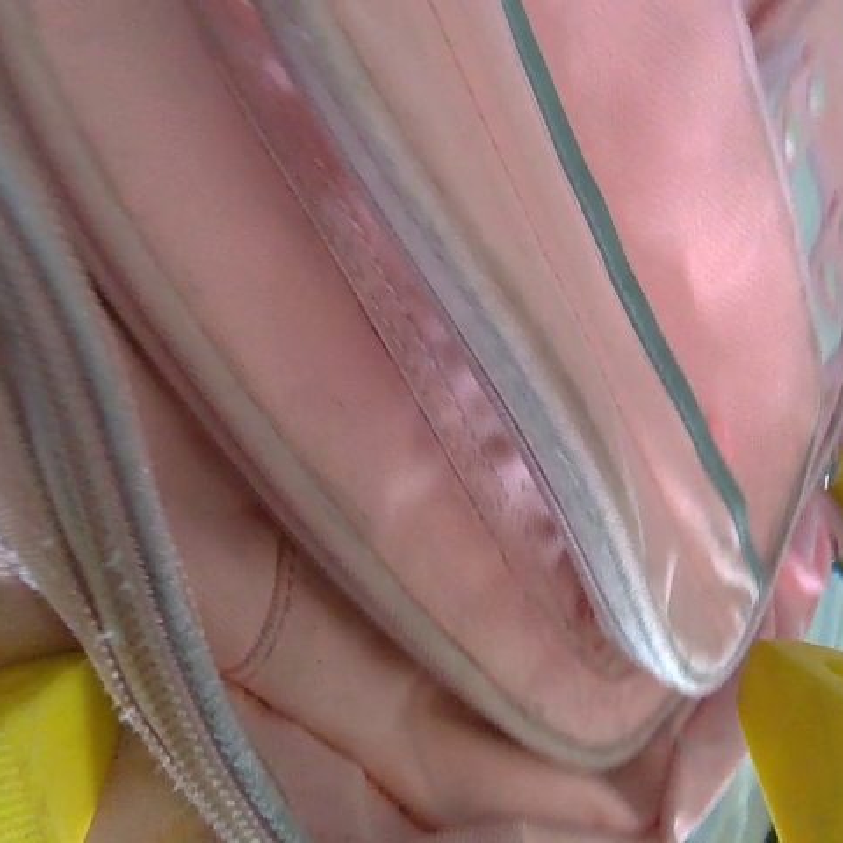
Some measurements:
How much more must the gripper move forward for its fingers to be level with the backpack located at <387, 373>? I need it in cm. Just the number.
2.4
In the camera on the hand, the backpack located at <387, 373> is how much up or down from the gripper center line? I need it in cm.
up by 3.4
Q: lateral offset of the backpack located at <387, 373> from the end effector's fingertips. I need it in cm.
left by 0.6
